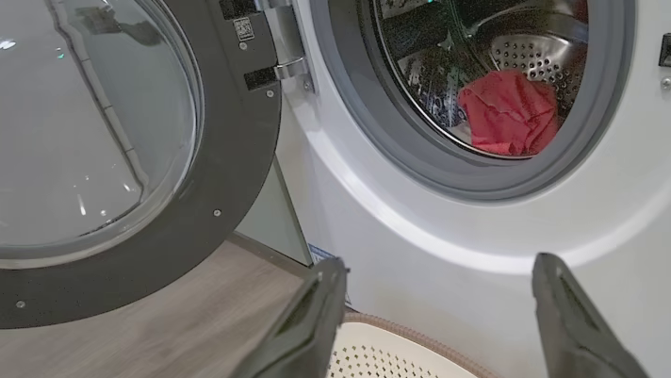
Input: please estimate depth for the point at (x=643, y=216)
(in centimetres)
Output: 32.3
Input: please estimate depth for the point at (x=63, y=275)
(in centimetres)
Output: 51.8
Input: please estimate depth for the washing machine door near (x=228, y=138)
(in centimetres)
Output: 53.6
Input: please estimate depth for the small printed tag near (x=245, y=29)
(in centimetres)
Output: 50.5
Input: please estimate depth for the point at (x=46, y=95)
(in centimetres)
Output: 44.2
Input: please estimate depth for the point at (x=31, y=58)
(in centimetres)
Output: 42.5
